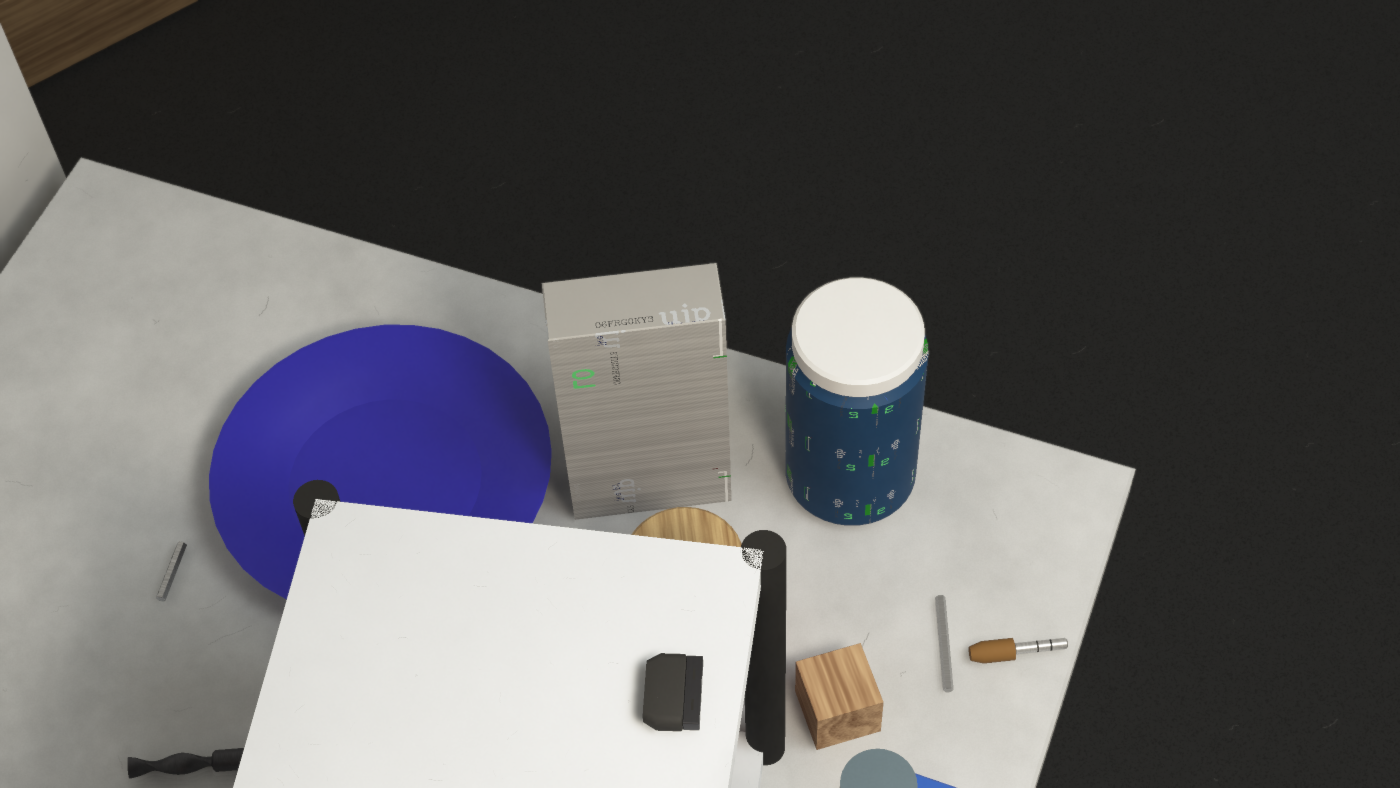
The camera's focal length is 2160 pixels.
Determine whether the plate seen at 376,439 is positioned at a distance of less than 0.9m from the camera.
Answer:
Nope.
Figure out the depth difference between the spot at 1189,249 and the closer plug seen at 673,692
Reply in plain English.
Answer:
1.25m farther.
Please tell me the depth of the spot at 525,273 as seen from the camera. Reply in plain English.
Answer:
I'd say 2.20m.
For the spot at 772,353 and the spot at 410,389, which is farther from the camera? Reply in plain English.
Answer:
The spot at 772,353, by depth.
